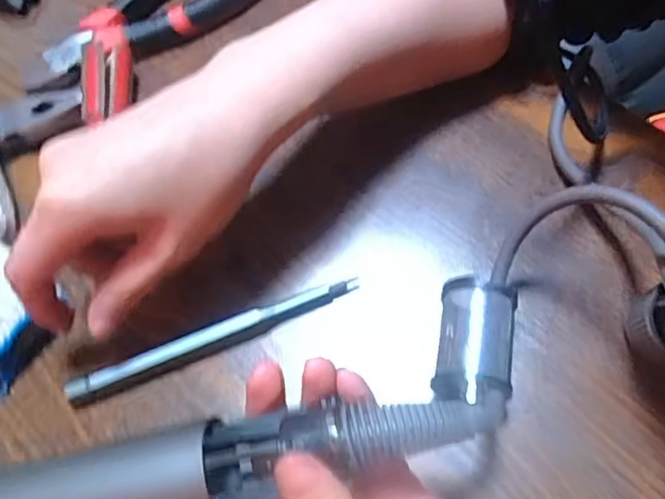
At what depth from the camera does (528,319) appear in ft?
0.938

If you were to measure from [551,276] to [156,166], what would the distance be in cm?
18.4

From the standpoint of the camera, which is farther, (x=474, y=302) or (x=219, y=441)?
(x=474, y=302)

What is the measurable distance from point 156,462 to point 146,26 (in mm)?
263

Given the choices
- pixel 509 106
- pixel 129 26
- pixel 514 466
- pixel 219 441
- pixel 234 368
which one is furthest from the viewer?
pixel 129 26

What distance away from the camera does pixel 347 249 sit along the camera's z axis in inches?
12.43

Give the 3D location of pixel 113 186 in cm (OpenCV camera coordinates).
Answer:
(-7.9, -2.3, 23.5)

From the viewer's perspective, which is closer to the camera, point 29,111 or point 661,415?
point 661,415

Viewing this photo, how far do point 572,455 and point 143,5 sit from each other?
1.134ft

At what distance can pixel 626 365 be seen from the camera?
0.269 meters

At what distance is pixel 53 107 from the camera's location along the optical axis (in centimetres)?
34.8

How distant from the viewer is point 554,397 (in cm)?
26.8

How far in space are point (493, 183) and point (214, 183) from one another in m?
0.144

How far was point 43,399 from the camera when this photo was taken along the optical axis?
0.958ft

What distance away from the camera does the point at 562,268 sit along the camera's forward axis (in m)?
0.296

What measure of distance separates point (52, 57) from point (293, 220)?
176mm

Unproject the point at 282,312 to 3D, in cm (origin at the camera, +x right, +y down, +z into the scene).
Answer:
(-2.3, 2.9, 29.4)

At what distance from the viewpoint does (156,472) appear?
20.9 centimetres

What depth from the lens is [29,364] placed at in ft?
0.977

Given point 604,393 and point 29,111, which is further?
point 29,111

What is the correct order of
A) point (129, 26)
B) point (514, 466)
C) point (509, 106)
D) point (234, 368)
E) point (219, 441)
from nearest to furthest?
point (219, 441) → point (514, 466) → point (234, 368) → point (509, 106) → point (129, 26)

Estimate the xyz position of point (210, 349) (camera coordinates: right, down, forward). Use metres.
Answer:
(-0.055, 0.045, 0.290)

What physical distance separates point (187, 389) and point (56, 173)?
109 mm
